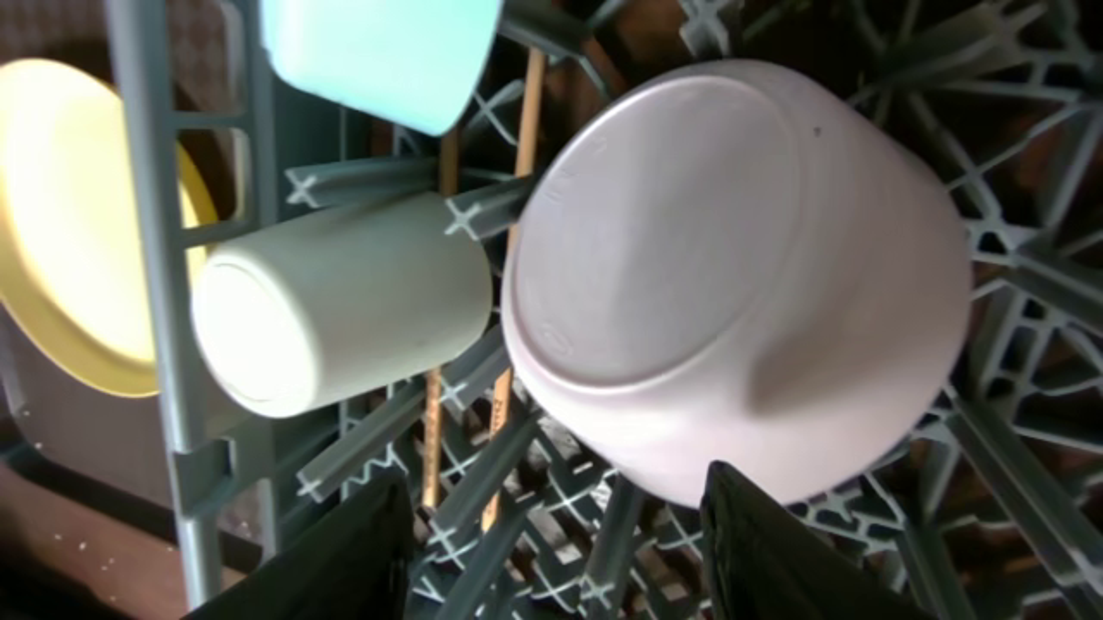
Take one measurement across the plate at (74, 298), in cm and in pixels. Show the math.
True size ≈ 18.3 cm
Opposite edges: (43, 60), (85, 383)
Size in pixels = √((85 - 43)² + (383 - 60)²) = 326 px
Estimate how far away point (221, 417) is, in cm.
21.6
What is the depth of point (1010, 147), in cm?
16.8
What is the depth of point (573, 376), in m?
0.13
